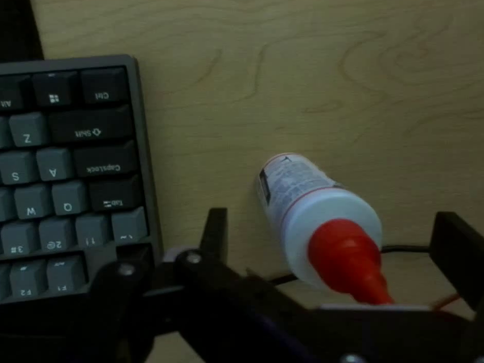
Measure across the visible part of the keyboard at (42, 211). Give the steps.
Actual size: about 13.3 cm
Edges: (31, 62), (49, 297)
Size in pixels = sqrt((49 - 31)^2 + (297 - 62)^2) = 236 px
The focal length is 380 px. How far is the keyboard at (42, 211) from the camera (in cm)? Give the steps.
Distance from the camera = focal length * actual size / size in pixels = 380 * 13.3 / 236 = 21.4 cm
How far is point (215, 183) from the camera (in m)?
0.250
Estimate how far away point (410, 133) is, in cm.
25.8
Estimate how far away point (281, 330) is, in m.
0.079
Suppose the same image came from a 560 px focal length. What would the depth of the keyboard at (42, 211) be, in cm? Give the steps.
Distance from the camera = focal length * actual size / size in pixels = 560 * 13.3 / 236 = 31.6 cm
